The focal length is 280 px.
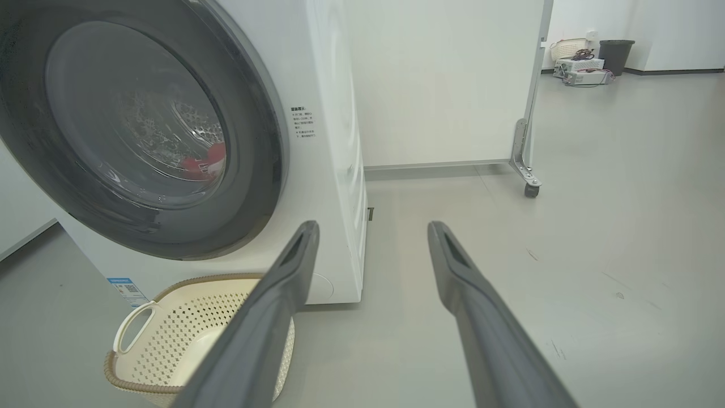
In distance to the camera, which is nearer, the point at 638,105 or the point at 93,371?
the point at 93,371

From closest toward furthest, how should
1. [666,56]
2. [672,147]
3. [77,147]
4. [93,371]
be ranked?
1. [77,147]
2. [93,371]
3. [672,147]
4. [666,56]

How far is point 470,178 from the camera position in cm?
106.7

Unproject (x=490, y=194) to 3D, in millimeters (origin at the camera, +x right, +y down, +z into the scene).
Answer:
(450, -29, 962)

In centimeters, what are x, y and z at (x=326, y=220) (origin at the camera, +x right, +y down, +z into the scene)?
(-5.9, 3.2, 48.4)

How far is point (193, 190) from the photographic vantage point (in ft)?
1.661

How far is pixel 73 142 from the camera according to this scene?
17.10 inches

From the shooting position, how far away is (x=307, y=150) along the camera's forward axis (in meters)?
0.413

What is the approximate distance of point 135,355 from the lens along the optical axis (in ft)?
1.497

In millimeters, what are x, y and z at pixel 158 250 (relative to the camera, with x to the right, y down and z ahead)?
(-357, 85, 485)

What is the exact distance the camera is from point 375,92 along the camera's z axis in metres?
0.921

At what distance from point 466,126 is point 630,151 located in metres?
0.776

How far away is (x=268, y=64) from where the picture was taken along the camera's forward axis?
352 millimetres

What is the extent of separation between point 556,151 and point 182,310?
1.428m

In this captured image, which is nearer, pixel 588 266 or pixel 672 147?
pixel 588 266

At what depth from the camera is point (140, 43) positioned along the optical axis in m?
0.366

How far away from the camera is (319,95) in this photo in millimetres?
371

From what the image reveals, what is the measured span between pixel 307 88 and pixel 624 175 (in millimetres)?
1193

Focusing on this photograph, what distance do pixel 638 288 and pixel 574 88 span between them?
1994mm

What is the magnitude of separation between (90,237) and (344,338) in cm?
53.6

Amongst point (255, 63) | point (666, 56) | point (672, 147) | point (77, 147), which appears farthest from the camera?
point (666, 56)

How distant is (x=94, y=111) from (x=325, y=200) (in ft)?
1.374

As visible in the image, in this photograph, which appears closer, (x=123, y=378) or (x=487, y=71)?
(x=123, y=378)
